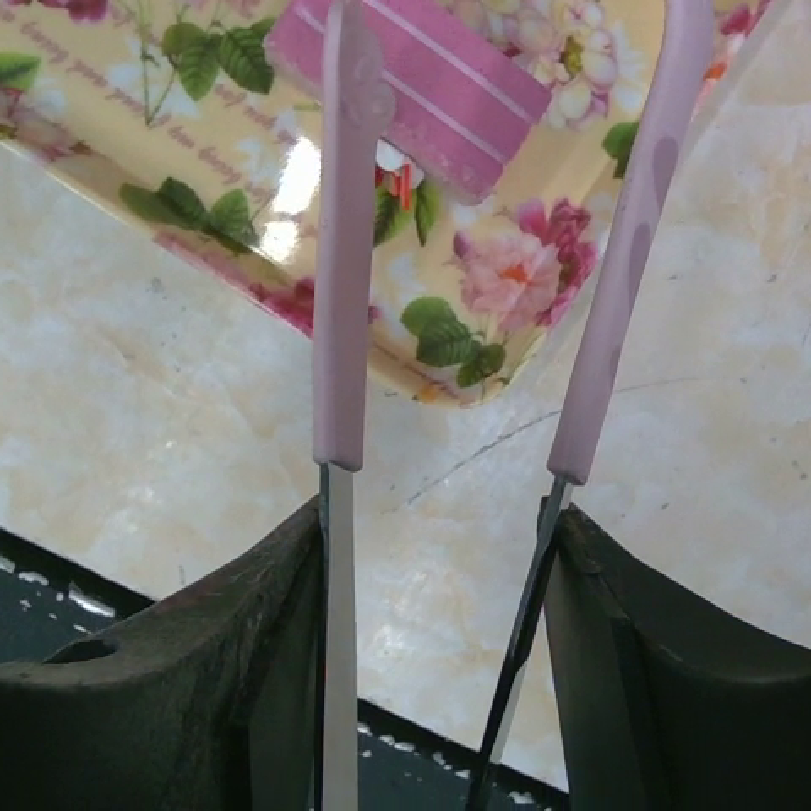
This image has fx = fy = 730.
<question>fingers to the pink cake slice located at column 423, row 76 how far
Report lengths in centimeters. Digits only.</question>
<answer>10.6</answer>
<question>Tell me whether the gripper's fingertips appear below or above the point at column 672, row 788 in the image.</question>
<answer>above</answer>
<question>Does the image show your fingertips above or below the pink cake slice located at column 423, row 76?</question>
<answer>below</answer>
